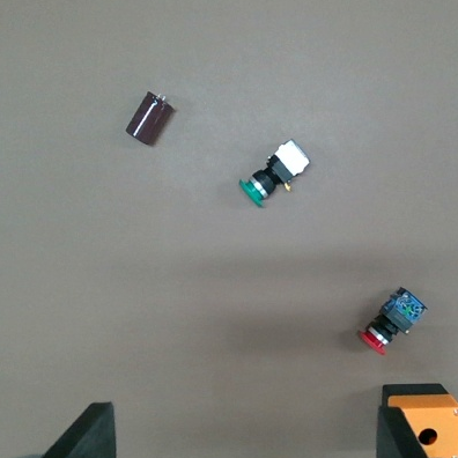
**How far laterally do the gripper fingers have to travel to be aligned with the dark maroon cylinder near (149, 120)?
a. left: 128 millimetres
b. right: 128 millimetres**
a

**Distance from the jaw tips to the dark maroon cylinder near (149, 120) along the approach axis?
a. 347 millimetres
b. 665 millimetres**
a

